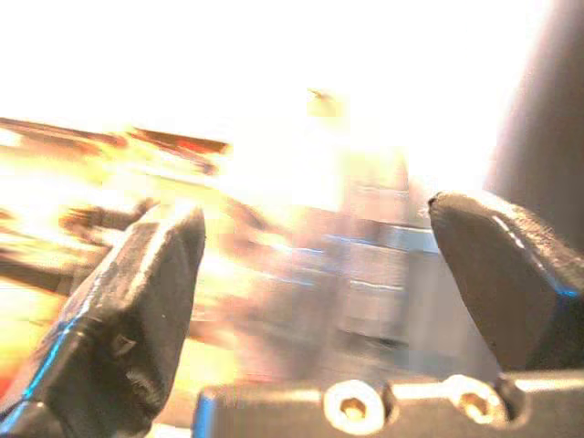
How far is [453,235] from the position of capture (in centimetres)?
9.2

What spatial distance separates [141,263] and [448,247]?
7.3cm

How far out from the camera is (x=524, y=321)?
0.218 ft

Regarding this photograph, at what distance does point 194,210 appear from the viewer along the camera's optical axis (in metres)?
0.089

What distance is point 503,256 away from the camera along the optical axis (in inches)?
2.82

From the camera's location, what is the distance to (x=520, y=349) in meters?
0.069

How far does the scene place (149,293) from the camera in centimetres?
6.2

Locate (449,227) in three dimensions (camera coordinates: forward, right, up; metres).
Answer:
(0.094, 0.040, -0.004)

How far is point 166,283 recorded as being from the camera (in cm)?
6.8

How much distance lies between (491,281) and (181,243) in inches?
2.53

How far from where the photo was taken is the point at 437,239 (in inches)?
4.02

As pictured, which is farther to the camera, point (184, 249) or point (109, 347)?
point (184, 249)

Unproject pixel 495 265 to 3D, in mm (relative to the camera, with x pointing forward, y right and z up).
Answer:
(74, 41, -11)

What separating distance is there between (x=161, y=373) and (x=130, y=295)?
0.058ft

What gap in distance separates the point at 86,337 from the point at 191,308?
0.090 feet

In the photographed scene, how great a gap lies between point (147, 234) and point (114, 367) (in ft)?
0.080

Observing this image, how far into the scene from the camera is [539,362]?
6.5 cm

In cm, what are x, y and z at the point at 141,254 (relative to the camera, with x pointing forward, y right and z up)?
(6.6, -2.7, -0.7)
